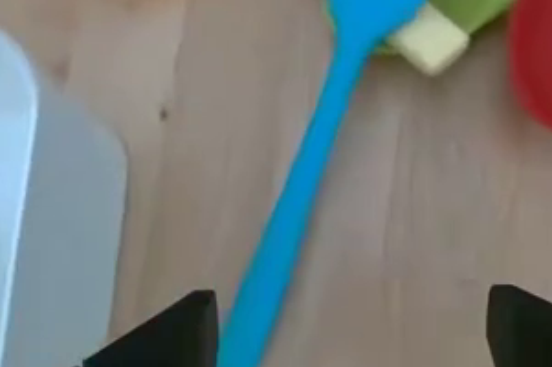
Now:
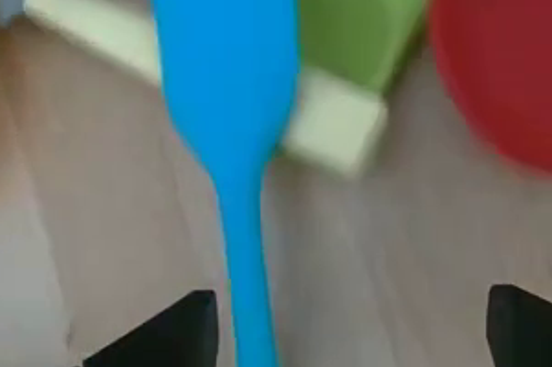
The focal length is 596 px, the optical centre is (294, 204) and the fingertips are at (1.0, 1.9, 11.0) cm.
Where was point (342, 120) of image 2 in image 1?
[437, 39]
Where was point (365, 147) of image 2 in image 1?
[445, 62]
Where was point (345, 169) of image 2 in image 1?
[426, 70]
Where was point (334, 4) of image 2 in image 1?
out of view
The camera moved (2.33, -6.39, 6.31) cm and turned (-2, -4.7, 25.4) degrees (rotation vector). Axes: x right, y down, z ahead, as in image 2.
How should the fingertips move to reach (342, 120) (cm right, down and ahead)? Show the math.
In image 1: (437, 39)
Lens distortion: small
Corrected for the turn = (437, 39) rotated by (2, 4.7, -25.4) degrees = (398, -44)
Shift in y = -44 − 120 = -164 px
Pixels from centre = -44 − 204 = -248 px
Depth = (focal length × move down − pixels from centre × move ahead) ÷ shift = (596 × (-6.39) − (-248) × 6.31) ÷ (-164) = (-3808.44 − (-1564.88)) ÷ (-164) = -2243.56 ÷ (-164) = 13.7 cm
Right of the camera = (x − centre x) × depth ÷ focal length = (342 − 294) × 13.7 ÷ 596 = 1.1 cm
Down from the camera = (y − centre y) × depth ÷ focal length = (120 − 204) × 13.7 ÷ 596 = -1.9 cm
Offset = (right, down, depth) − fingertips = (1.1, -1.9, 13.7) − (1.0, 1.9, 11.0) = (0.1, -3.8, 2.7) cm
Would closing now pinch that exact spot? no
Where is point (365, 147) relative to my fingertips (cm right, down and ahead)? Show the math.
In image 1: (445, 62)
Lens distortion: small
Corrected for the turn = (445, 62) rotated by (2, 4.7, -25.4) degrees = (415, -26)
Shift in y = -26 − 147 = -173 px
Pixels from centre = -26 − 204 = -230 px
Depth = (focal length × move down − pixels from centre × move ahead) ÷ shift = (596 × (-6.39) − (-230) × 6.31) ÷ (-173) = (-3808.44 − (-1451.3)) ÷ (-173) = -2357.14 ÷ (-173) = 13.6 cm
Right of the camera = (x − centre x) × depth ÷ focal length = (365 − 294) × 13.6 ÷ 596 = 1.6 cm
Down from the camera = (y − centre y) × depth ÷ focal length = (147 − 204) × 13.6 ÷ 596 = -1.3 cm
Offset = (right, down, depth) − fingertips = (1.6, -1.3, 13.6) − (1.0, 1.9, 11.0) = (0.6, -3.2, 2.6) cm
Would closing now pinch that exact spot? no
